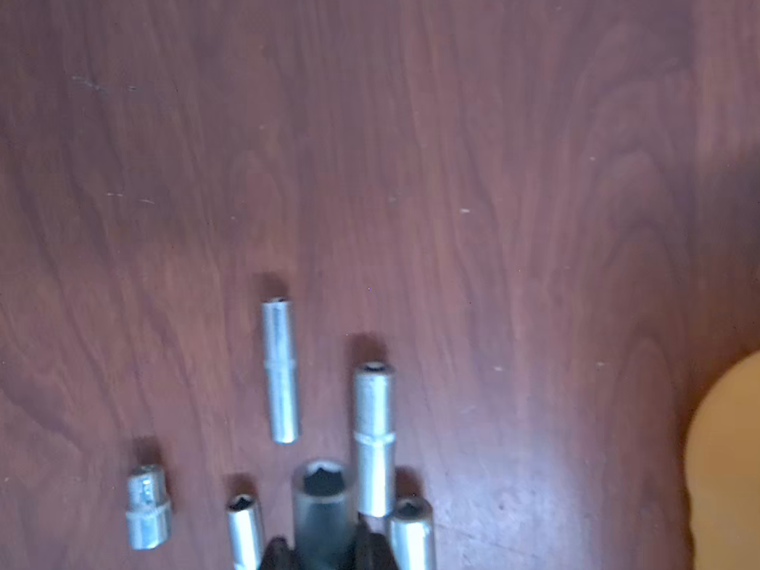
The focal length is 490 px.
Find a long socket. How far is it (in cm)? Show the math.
Pixel: (279, 358)
Endpoints: (276, 298), (284, 443)
Size in the image = √((284 − 276)² + (443 − 298)²) = 145 px
Physical size ≈ 4.9 cm
Distance from the camera = focal length × physical size / size in the image = 490 × 4.9 / 145 = 16.6 cm
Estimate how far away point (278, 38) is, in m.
0.171
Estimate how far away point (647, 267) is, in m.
0.178
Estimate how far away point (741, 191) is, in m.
0.175
